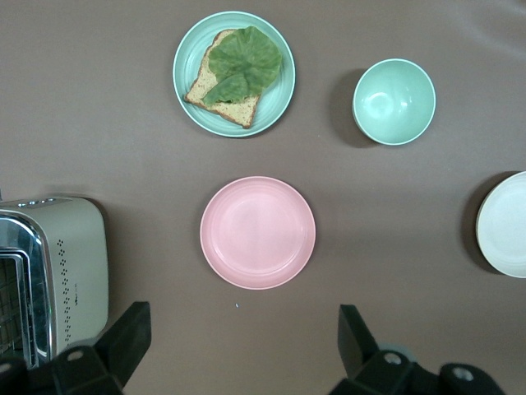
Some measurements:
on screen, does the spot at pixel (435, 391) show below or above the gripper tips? below
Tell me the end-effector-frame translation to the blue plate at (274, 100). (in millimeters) 25 mm to the right, 198 mm up and 395 mm forward
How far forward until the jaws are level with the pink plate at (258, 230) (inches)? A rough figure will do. 16 in
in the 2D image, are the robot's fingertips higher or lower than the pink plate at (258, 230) lower
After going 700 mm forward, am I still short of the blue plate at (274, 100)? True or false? false
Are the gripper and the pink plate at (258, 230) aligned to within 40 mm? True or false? true
